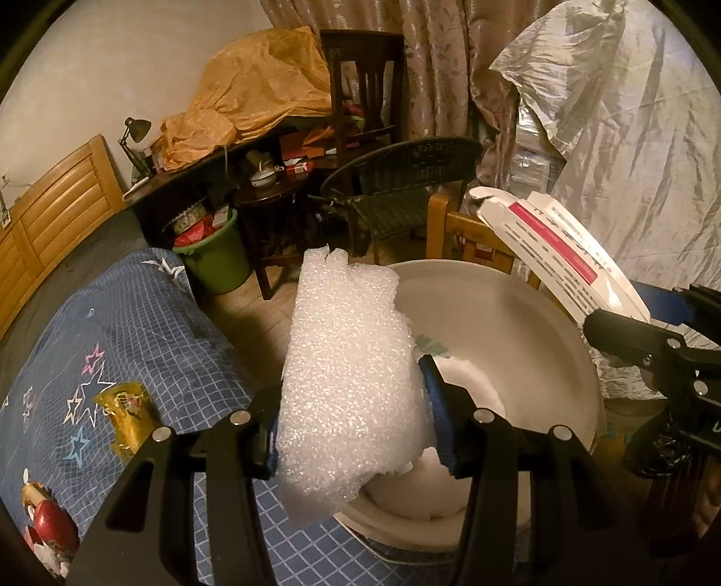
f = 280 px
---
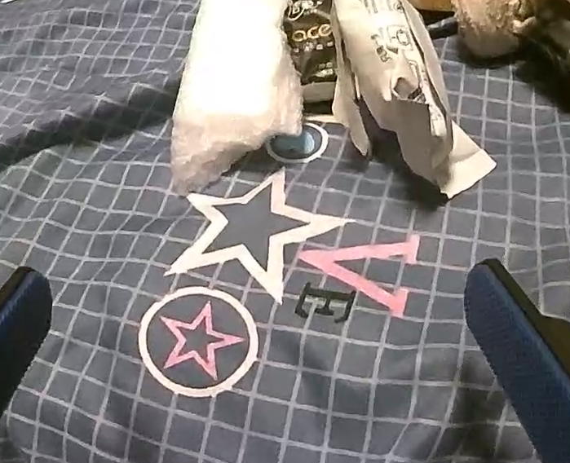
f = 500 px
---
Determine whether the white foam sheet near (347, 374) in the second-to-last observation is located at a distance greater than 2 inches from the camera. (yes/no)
yes

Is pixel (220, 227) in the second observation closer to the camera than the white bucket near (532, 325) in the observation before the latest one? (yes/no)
yes

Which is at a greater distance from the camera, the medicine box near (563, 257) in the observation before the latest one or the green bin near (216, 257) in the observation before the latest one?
green bin

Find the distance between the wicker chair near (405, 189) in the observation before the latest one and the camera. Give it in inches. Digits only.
27.5

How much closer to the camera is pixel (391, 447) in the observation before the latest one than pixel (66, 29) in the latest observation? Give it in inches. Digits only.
9.2

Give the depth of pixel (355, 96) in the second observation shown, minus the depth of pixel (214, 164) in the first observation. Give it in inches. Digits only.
-29.2

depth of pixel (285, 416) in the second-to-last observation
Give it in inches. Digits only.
3.0

